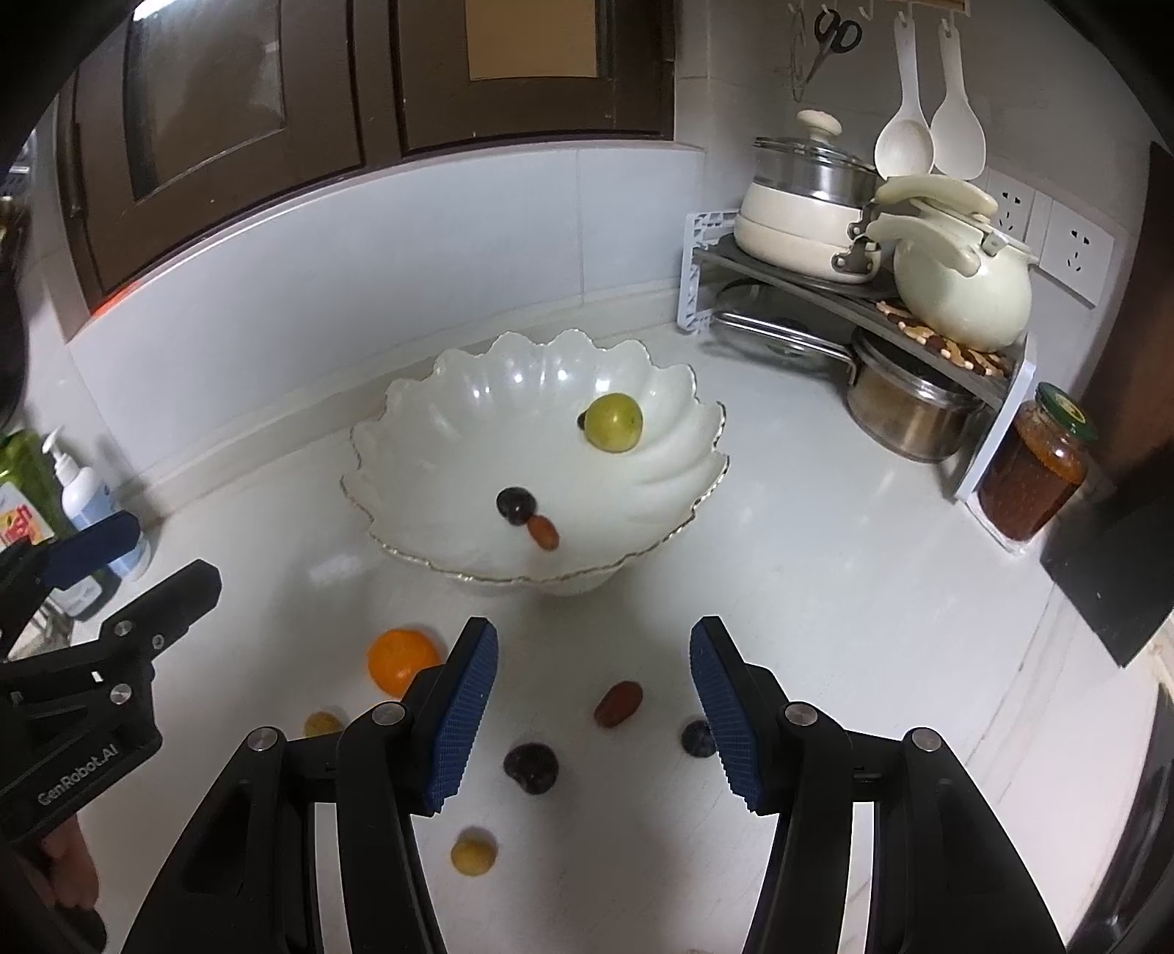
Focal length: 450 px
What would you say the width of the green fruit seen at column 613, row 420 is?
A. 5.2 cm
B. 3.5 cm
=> A
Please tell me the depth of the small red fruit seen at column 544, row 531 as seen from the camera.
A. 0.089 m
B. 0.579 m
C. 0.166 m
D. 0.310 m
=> D
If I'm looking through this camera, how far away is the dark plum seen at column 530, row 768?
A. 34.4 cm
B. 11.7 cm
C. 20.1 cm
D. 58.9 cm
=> C
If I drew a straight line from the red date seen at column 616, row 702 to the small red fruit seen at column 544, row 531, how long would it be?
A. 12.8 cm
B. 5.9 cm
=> A
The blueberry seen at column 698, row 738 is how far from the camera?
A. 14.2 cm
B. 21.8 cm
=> B
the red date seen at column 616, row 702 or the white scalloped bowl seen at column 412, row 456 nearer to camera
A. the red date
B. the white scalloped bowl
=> A
